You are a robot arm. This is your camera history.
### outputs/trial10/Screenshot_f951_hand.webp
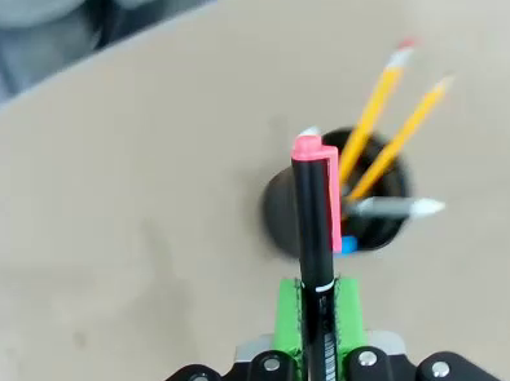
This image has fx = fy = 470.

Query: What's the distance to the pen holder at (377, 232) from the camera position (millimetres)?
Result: 302 millimeters
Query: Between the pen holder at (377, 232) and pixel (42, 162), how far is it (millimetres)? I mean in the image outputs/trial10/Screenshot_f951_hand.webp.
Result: 255 millimeters
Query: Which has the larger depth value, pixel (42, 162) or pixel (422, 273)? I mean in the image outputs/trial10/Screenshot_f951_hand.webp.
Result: pixel (422, 273)
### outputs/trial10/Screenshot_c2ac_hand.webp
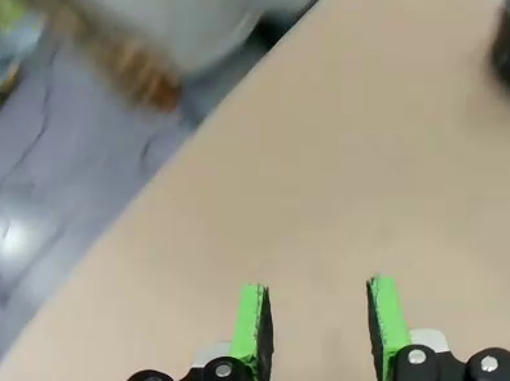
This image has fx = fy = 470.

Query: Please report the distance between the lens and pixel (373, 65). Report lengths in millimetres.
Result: 389 millimeters
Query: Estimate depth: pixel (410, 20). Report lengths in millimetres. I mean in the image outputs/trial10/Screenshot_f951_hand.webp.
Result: 451 millimeters
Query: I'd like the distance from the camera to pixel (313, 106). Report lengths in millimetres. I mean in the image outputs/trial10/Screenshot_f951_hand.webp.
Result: 406 millimeters
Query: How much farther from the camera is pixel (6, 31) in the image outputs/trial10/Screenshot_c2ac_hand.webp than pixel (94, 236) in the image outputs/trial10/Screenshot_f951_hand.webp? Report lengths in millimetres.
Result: 1516 millimeters
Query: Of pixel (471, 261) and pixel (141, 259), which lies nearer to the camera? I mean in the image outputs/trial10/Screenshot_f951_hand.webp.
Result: pixel (141, 259)
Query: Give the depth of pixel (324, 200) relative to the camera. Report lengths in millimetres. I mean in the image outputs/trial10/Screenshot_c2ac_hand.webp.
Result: 363 millimeters
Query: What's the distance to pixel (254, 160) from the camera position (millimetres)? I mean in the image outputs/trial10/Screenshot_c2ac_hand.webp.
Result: 390 millimeters
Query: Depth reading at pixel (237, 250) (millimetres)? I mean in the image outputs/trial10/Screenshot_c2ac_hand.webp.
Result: 370 millimeters
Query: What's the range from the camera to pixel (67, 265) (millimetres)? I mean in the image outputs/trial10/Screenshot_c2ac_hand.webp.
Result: 1454 millimeters
